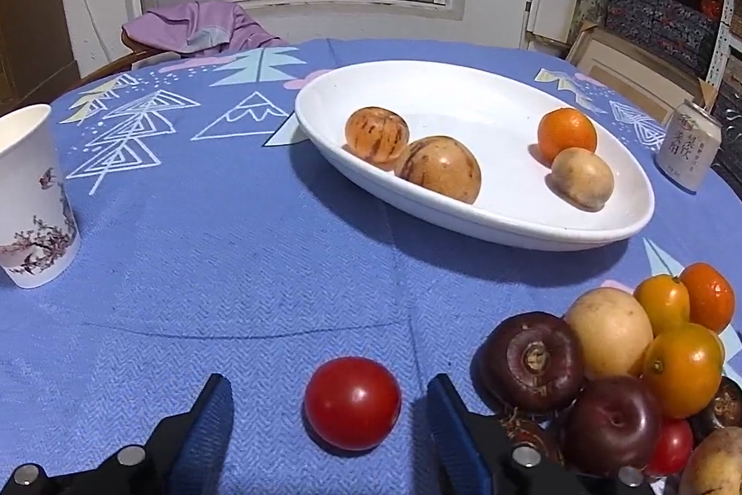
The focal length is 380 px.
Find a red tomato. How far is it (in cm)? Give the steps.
Position in the image: (352, 403)
Opposite edges: (311, 378), (392, 426)
Span in pixels = √((392 − 311)² + (426 − 378)²) = 94 px
Physical span ≈ 2.9 cm
Distance = focal length × physical span ÷ span in pixels = 380 × 2.9 ÷ 94 = 11.7 cm
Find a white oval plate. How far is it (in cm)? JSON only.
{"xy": [489, 111], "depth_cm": 29.2}
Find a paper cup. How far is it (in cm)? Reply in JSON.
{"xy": [29, 220], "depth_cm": 14.2}
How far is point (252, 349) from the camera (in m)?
0.147
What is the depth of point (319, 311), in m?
0.159
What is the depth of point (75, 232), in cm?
18.2
